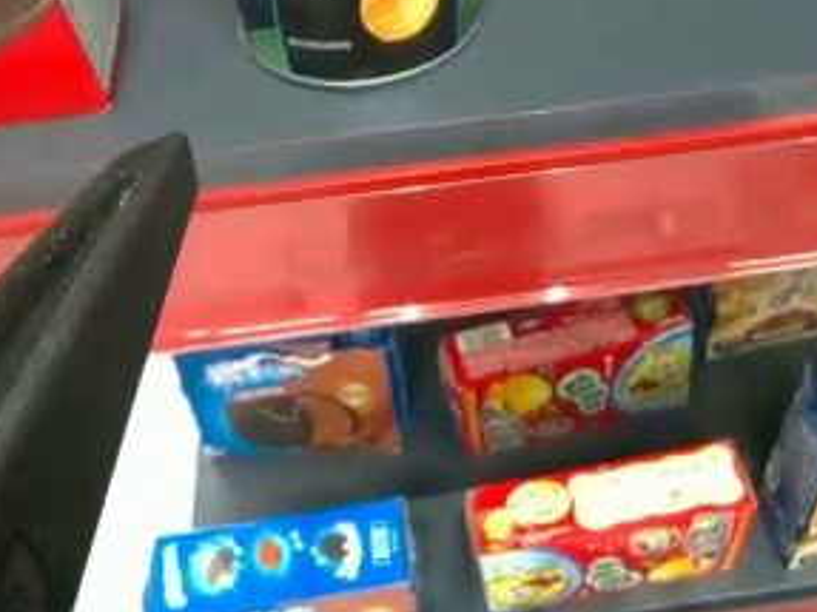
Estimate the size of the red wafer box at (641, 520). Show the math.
Physical span ≈ 14.9 cm
Endpoints: (478, 553), (751, 498)
Span in pixels = √((751 - 478)² + (553 - 498)²) = 278 px
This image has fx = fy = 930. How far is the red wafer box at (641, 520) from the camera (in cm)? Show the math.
Depth = focal length · physical span / span in pixels = 930 · 14.9 / 278 = 49.8 cm
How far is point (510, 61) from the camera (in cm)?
22.4
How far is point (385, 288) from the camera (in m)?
0.23
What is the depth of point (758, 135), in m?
0.21
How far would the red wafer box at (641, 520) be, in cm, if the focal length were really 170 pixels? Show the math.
Depth = focal length · physical span / span in pixels = 170 · 14.9 / 278 = 9.1 cm
